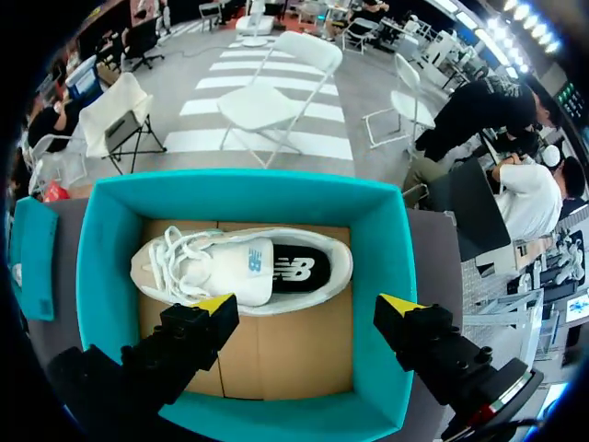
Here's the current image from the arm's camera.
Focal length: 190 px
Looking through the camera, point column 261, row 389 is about twenty-one centimetres away.
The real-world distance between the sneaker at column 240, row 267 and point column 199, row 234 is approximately six centimetres.
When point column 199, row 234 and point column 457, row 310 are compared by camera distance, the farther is point column 457, row 310.
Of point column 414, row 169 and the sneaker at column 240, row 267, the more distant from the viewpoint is point column 414, row 169.
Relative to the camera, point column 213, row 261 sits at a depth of eighteen centimetres.
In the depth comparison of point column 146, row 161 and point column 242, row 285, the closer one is point column 242, row 285.
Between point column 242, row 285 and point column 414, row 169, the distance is one hundred seven centimetres.
